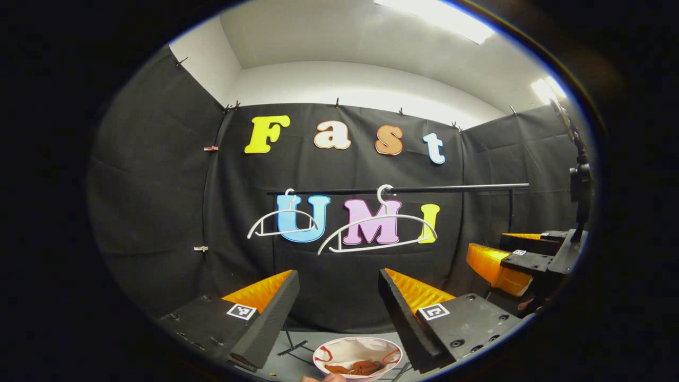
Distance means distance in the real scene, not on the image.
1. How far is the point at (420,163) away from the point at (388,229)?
22.8 inches.
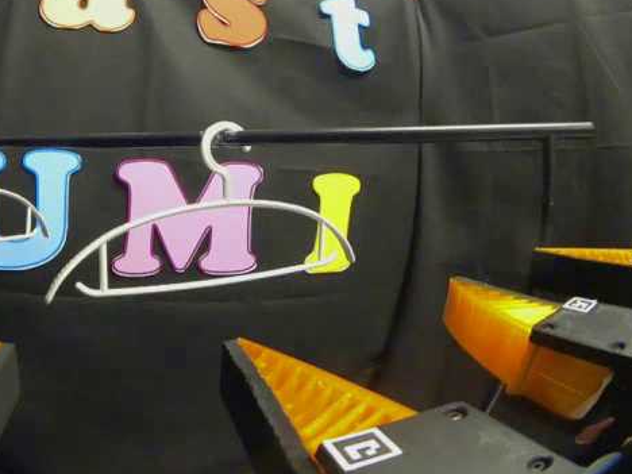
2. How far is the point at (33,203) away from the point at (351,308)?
36.4 inches.
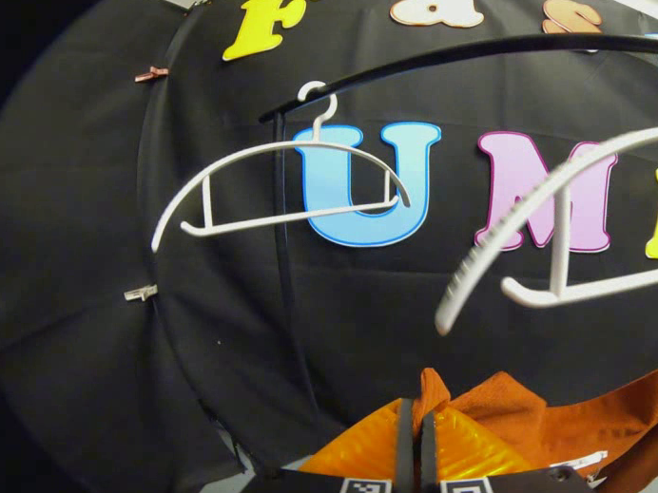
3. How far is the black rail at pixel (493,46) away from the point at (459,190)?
17.9 inches.
